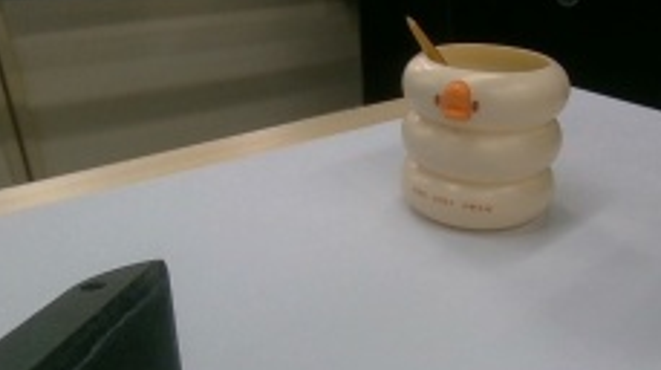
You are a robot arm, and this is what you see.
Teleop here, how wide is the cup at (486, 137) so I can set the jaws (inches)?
Approx. 4 inches.
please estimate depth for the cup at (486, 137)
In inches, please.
Approx. 14 inches.
